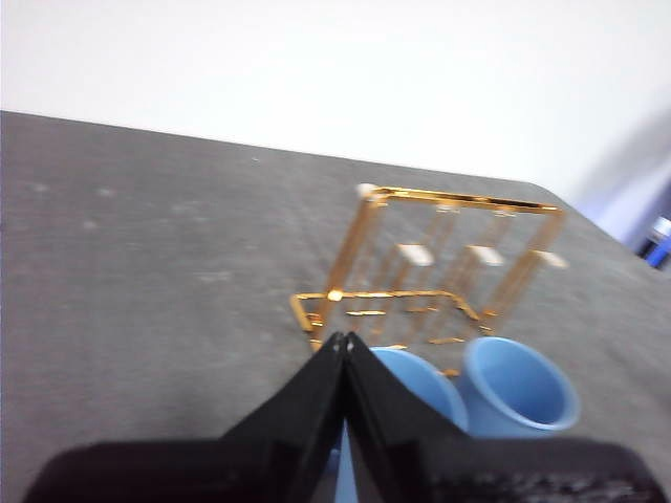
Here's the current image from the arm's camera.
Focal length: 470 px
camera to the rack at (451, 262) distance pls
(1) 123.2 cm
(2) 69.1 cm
(2) 69.1 cm
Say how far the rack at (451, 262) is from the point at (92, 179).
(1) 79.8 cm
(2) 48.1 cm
(2) 48.1 cm
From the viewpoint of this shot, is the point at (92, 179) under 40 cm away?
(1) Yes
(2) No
(2) No
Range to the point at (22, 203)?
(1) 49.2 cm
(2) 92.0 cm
(1) 49.2 cm
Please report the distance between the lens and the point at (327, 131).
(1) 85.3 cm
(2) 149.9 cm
(1) 85.3 cm
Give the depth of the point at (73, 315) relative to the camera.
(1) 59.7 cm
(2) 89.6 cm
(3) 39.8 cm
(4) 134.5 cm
(3) 39.8 cm
